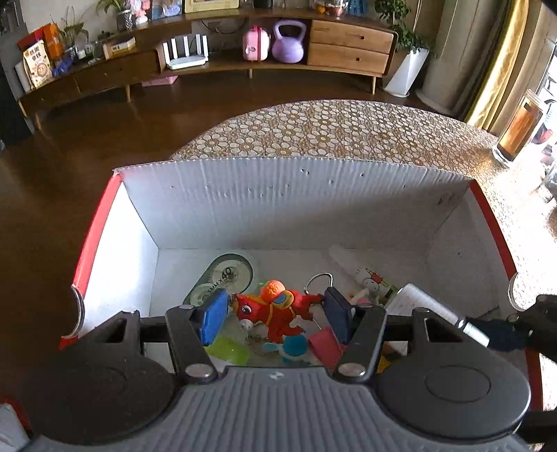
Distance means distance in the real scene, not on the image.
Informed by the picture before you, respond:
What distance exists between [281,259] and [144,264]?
0.123m

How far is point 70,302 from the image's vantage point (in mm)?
698

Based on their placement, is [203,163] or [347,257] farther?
[347,257]

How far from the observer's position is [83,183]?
0.978m

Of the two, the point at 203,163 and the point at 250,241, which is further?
the point at 250,241

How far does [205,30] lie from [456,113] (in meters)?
1.766

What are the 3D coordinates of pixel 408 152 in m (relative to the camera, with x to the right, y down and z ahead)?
(0.203, -0.121, 0.350)

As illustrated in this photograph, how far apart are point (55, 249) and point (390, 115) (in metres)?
1.223

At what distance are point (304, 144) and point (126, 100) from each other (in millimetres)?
1606

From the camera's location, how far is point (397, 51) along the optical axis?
3.847ft

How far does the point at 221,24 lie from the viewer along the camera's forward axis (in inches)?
48.70

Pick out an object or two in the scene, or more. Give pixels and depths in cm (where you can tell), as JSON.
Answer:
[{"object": "red toy horse", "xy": [274, 313], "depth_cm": 14.6}, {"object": "wooden sideboard", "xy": [243, 59], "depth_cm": 129.6}, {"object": "glass tumbler", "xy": [519, 132]}, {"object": "tape dispenser", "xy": [222, 278], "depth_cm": 20.8}, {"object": "white cardboard box", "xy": [292, 202], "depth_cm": 19.0}, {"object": "tube", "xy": [373, 282], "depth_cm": 21.4}]

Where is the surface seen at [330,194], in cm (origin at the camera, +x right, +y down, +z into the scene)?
(4.0, -2.6, 18.5)

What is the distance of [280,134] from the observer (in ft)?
1.146

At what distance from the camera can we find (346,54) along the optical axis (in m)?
1.206

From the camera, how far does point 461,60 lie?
107.2cm

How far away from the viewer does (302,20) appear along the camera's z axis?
1.066 metres

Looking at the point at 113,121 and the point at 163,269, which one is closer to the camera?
the point at 163,269
